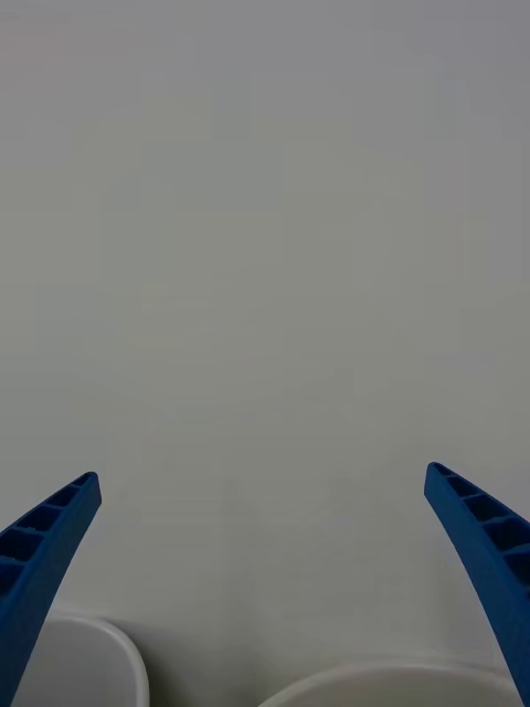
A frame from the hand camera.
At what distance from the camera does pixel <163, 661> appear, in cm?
24.5 centimeters

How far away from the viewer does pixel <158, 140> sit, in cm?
27.8 centimeters

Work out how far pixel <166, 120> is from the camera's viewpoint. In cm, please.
27.7 centimeters

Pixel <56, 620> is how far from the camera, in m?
0.259 meters

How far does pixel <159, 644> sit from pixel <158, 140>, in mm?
306 millimeters

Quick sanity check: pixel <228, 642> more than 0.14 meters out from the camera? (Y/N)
Y

